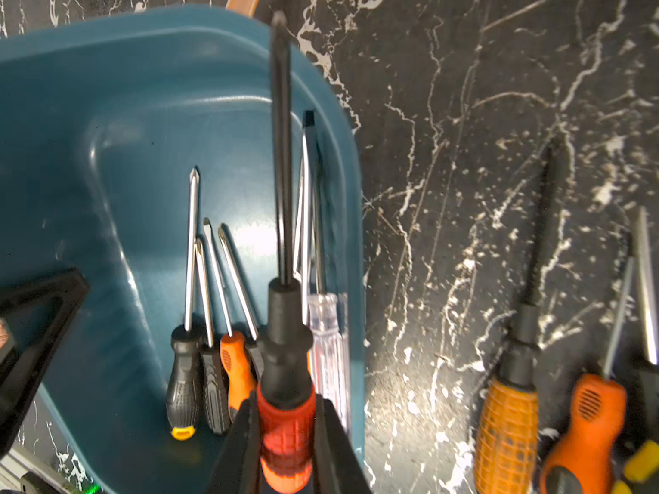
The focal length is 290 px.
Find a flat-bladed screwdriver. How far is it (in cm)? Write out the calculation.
Location: (217, 412)
Edges: (198, 236), (219, 434)
Apparent size = √((219 − 198)² + (434 − 236)²) = 199 px
True size ≈ 13.9 cm
Depth = focal length × true size / apparent size = 290 × 13.9 / 199 = 20.3 cm
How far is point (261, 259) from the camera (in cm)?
18.5
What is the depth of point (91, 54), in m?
0.107
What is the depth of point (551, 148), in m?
0.152
